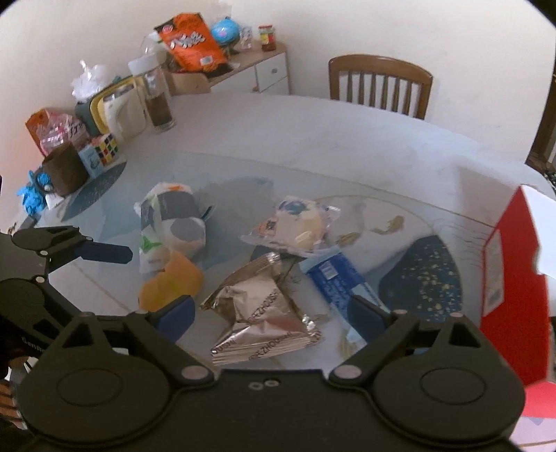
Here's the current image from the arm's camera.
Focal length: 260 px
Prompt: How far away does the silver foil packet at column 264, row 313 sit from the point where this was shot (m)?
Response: 0.191 meters

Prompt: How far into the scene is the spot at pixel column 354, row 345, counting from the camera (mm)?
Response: 196 millimeters

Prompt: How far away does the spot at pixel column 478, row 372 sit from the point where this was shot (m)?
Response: 0.047 meters

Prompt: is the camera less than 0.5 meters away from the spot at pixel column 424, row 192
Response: yes

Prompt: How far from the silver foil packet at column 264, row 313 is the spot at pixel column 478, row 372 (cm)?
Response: 15.9 centimeters

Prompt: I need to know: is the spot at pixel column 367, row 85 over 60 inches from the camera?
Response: no

